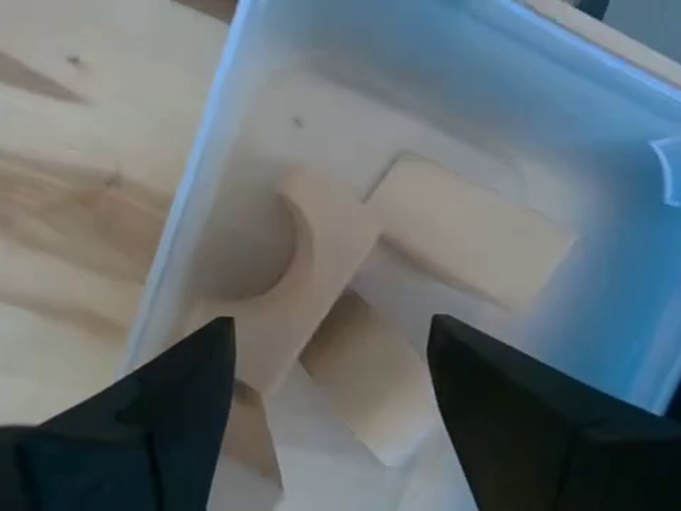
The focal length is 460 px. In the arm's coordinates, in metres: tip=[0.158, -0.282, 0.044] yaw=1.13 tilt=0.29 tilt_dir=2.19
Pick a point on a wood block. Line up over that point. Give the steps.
Wood block: pixel (366, 369)
Where the gripper would land: (311, 312)
Error right in the picture ≈ 0.020 m
Error up in the picture ≈ -0.021 m
Picture right, in the arm's axes = (cos(yaw), sin(yaw)) = (cos(1.13), sin(1.13)) = (0.427, 0.904)
Picture up, in the arm's axes = (-sin(yaw), cos(yaw)) = (-0.904, 0.427)
Move = error right × picture right + error up × picture up = 0.020 × (0.427, 0.904) + (-0.021) × (-0.904, 0.427) = (0.028, 0.009) m
Target = tip + move = (0.158, -0.282) + (0.028, 0.009) = (0.186, -0.273) m
Length of the move = √(0.028² + 0.009²) = 0.029 m
Lined up to begin with (within 0.02 m)? 0.029 ≥ 0.02, so no
